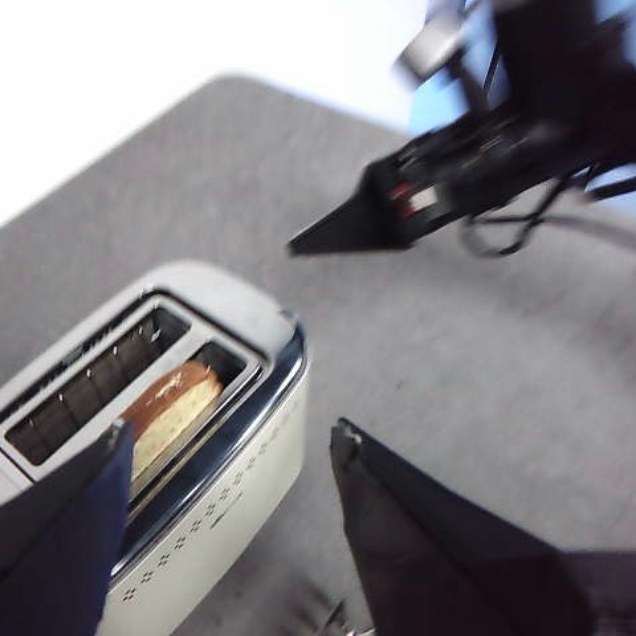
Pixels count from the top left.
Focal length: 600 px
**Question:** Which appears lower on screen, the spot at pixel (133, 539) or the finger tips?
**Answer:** the spot at pixel (133, 539)

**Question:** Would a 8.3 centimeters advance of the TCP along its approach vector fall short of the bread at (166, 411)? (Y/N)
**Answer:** Y

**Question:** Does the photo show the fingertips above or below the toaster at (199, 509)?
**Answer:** above

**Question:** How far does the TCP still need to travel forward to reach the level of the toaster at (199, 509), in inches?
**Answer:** 7.4 inches

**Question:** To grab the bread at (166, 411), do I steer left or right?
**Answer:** left

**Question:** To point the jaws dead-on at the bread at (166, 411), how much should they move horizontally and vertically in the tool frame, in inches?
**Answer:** 1.5 inches to the left, 3.9 inches down

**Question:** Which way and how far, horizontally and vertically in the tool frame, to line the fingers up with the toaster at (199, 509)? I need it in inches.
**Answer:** 0.8 inches to the left, 6.5 inches down

